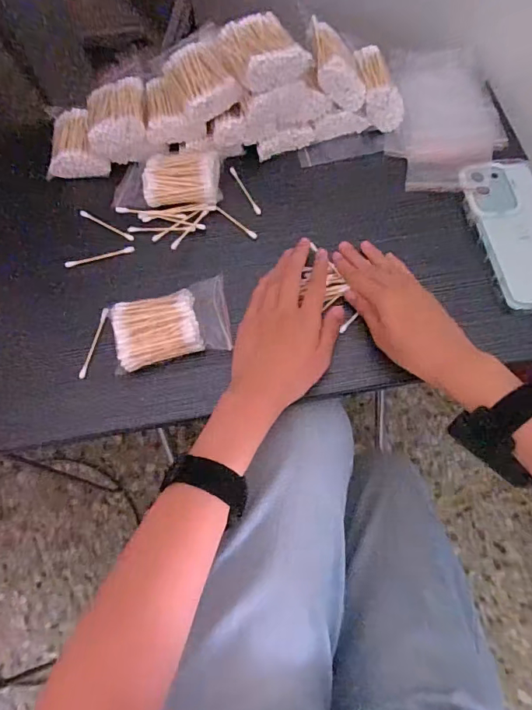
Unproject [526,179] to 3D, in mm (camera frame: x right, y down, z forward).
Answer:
(260, -175, 468)

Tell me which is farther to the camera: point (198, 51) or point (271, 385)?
point (198, 51)

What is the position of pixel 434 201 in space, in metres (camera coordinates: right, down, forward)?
(0.173, -0.158, 0.481)

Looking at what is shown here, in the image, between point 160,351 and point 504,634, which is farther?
point 504,634

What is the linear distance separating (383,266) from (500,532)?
0.601 m

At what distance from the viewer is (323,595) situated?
1.281 feet

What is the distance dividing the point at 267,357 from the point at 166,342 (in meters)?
0.092

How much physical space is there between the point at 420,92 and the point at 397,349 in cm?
32.1

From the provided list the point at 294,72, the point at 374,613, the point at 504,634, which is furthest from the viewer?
the point at 504,634

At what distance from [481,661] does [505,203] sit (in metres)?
0.450

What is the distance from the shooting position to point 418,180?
48.5 centimetres

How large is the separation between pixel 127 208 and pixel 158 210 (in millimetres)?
31

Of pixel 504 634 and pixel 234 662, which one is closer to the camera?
pixel 234 662

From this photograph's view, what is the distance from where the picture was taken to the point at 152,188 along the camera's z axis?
463mm

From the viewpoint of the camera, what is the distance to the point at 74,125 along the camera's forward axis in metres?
0.498

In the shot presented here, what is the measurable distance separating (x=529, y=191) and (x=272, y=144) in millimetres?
262

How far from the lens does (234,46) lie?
425mm

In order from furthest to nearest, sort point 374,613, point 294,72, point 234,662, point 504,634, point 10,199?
point 504,634, point 10,199, point 374,613, point 294,72, point 234,662

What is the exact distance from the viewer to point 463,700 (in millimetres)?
400

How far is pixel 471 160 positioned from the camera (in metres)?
0.485

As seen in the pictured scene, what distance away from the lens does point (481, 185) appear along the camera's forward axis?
46.6 cm

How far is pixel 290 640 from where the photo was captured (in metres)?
0.370

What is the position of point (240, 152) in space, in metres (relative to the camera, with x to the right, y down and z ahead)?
(-0.027, -0.217, 0.501)
